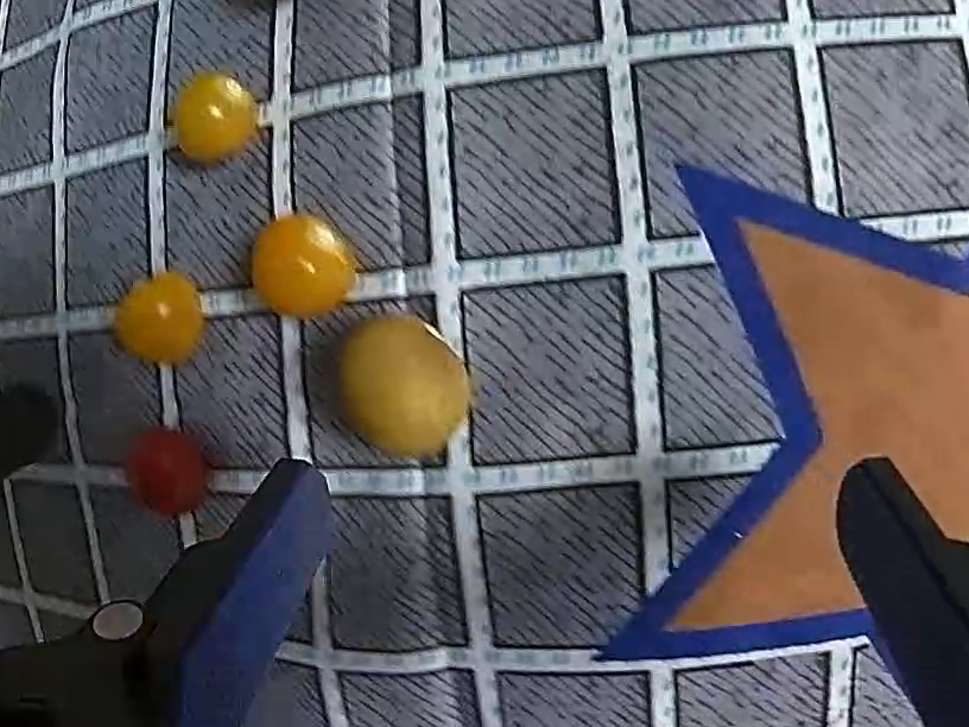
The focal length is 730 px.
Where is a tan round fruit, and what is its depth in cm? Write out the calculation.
Location: (404, 385)
Opposite edges: (404, 315), (404, 461)
Size in pixels = 461 - 315 = 146 px
Physical size ≈ 3.0 cm
Distance from the camera = focal length * physical size / size in pixels = 730 * 3.0 / 146 = 15.0 cm
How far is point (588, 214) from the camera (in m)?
0.149
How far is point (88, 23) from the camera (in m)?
0.167
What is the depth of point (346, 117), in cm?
15.6
